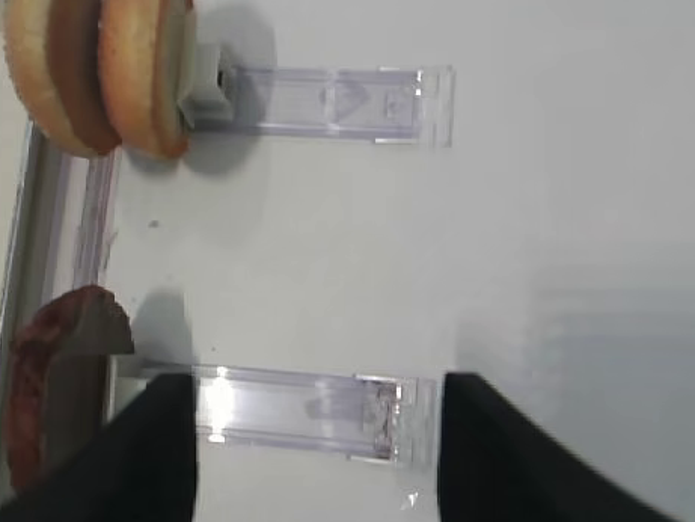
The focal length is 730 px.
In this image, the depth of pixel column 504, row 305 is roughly 341 mm.
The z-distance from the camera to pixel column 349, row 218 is 354 mm.
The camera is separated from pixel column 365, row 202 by 354 mm.
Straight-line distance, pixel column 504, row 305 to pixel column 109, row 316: 176 mm.
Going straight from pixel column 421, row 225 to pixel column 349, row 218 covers 35 mm.
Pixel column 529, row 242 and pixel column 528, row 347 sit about 49 mm from each other.
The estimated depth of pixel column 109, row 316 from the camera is 307 mm.
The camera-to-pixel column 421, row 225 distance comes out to 350 mm.
